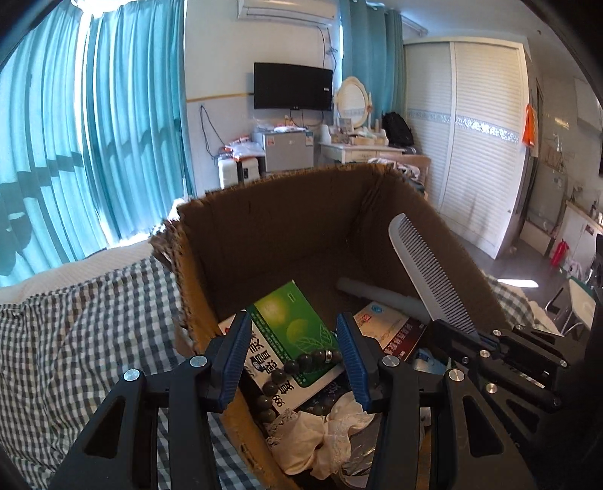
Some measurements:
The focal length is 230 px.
(1) need distance the green packet @ (290, 320) to the point @ (381, 296)
Report lengths in meters. Reply in plain English.
Solution: That's roughly 0.12 m.
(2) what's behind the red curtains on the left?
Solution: the curtains on the left are actually blue-green, not red, and they're letting in light from a window.
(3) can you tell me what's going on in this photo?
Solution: a gripper is reaching over an open cardboard box of odds and ends on a checkered bed, with a tv, a vanity mirror and a white wardrobe in the room behind.
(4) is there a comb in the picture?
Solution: yes, there's a comb
(5) What's the distance from my viewpoint to the point @ (381, 296) (meters)? Reply in plain English.
Solution: Around 0.25 m.
